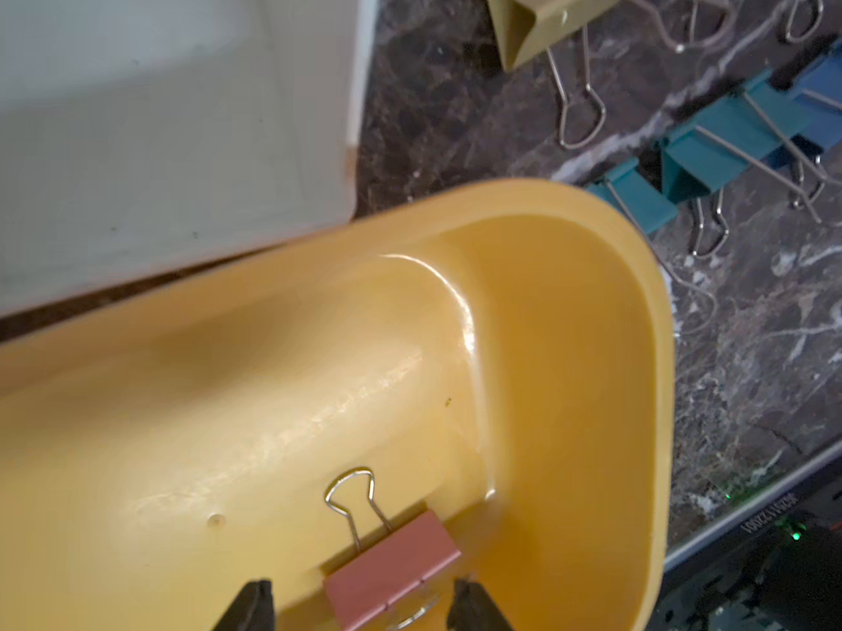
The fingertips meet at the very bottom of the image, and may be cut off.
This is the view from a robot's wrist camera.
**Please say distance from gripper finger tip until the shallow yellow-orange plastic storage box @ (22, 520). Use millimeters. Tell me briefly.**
Around 101 mm, I'd say.

